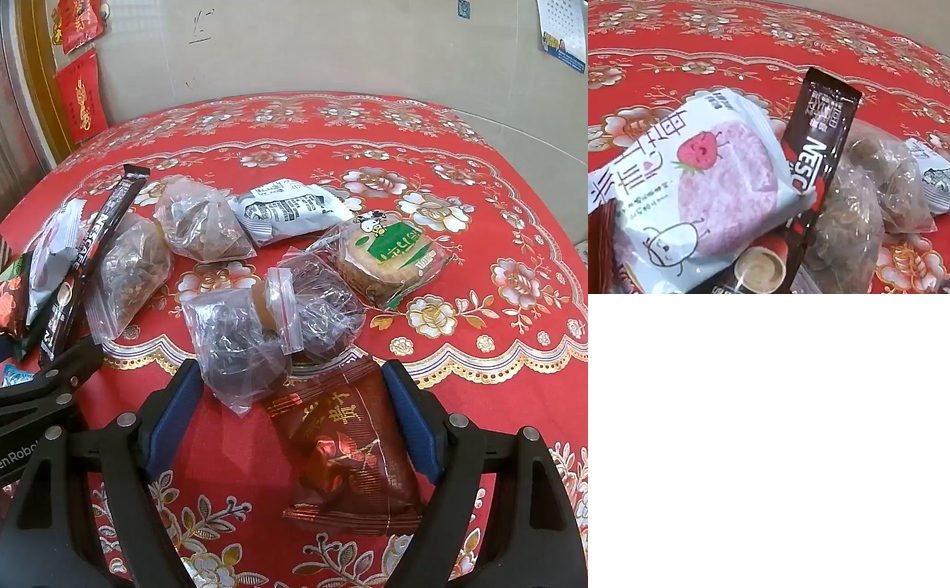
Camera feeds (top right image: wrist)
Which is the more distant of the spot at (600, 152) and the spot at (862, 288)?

the spot at (600, 152)

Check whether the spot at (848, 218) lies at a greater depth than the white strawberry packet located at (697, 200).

yes

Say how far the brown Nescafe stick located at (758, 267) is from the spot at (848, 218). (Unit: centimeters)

roughly 4.4 cm

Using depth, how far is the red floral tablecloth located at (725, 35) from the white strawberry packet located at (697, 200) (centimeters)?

roughly 30.6 cm

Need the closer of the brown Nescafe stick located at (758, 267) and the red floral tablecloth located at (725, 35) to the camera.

the brown Nescafe stick

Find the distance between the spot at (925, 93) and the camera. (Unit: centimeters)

roughly 38.0 cm

